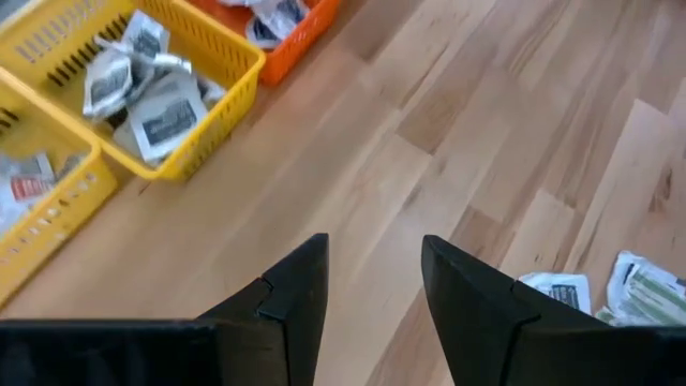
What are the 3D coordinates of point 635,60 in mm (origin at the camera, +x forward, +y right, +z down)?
(343, 289, -135)

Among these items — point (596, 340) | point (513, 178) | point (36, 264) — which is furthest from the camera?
point (513, 178)

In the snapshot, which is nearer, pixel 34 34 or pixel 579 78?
pixel 34 34

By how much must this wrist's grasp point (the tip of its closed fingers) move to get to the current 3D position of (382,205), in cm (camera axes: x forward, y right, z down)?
(16.1, 1.8, -1.2)

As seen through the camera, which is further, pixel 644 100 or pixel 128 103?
pixel 644 100

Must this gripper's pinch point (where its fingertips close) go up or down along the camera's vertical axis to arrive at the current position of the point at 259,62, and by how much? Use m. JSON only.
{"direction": "up", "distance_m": 0.108}

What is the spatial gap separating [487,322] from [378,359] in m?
0.19

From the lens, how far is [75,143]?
0.787ft

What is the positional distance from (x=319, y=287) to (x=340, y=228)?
174mm

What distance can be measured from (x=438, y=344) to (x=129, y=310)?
0.697ft

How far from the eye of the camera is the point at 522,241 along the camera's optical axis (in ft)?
0.89

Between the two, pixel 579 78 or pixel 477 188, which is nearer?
pixel 477 188

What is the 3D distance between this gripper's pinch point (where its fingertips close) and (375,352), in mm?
155

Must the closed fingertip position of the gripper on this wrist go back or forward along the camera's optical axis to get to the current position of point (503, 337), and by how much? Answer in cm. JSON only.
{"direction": "back", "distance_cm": 4.8}

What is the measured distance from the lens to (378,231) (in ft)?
0.87

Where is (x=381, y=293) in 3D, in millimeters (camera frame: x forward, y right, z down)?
(250, 26, 70)

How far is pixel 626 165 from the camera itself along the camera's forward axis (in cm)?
30.3

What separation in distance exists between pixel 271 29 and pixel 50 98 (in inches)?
6.98

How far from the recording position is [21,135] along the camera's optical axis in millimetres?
252

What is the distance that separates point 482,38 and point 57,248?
1.293 ft

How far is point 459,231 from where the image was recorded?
27.0 cm

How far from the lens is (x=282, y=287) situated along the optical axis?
0.07 meters

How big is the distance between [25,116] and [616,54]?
20.50 inches

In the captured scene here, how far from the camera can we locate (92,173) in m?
0.21

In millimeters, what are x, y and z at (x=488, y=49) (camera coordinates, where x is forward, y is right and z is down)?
(329, 136, -139)

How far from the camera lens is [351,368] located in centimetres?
23.2

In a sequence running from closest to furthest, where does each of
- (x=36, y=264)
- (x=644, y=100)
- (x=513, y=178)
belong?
1. (x=36, y=264)
2. (x=513, y=178)
3. (x=644, y=100)
